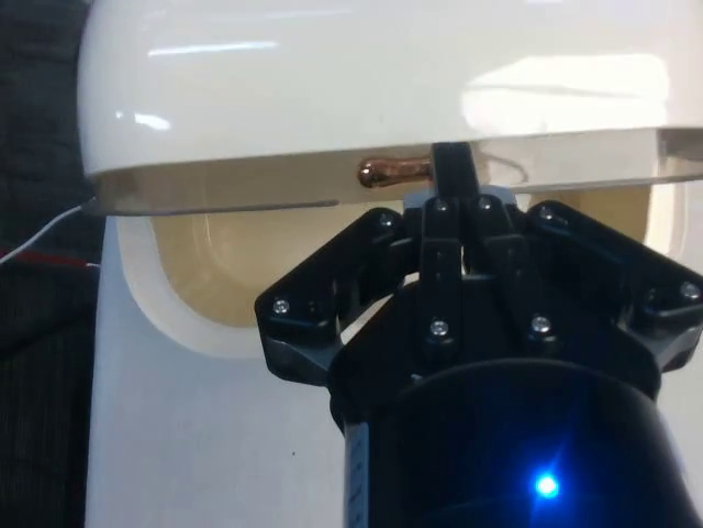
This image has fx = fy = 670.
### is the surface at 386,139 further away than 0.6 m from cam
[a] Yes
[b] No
[b]

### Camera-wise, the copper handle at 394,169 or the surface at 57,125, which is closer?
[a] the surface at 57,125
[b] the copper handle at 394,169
[b]

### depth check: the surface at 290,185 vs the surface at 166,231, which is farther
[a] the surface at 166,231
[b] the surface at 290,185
[a]

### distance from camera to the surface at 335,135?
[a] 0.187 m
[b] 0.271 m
[b]

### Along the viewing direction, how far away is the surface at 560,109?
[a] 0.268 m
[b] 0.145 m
[a]

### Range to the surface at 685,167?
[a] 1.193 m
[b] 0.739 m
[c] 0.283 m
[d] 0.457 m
[c]

